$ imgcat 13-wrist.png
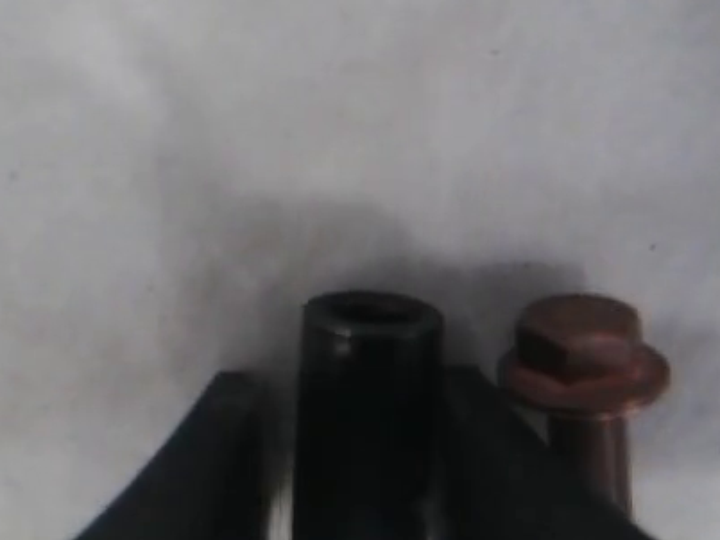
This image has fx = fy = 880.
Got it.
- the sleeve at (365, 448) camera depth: 10.7 centimetres.
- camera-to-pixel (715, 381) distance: 12.4 centimetres.
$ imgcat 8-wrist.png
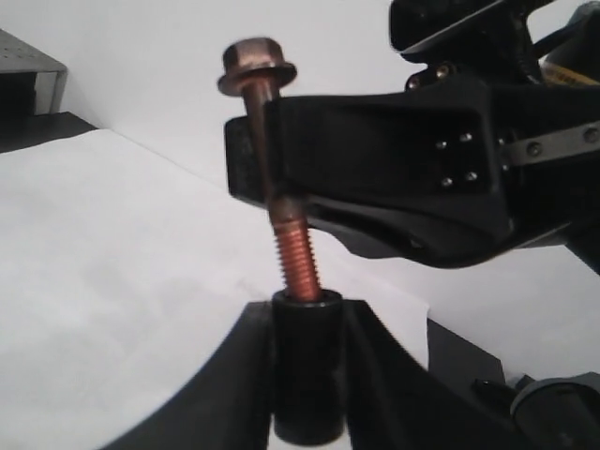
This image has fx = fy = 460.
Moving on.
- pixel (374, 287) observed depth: 68.1 centimetres.
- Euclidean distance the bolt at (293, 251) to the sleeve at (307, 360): 2.4 centimetres.
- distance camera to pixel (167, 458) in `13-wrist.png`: 9.2 centimetres.
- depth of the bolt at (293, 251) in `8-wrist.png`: 10.9 centimetres.
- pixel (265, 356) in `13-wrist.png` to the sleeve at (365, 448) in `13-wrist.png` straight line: 2.1 centimetres.
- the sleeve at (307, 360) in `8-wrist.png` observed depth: 10.2 centimetres.
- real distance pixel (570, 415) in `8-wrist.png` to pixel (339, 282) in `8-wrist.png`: 33.4 centimetres.
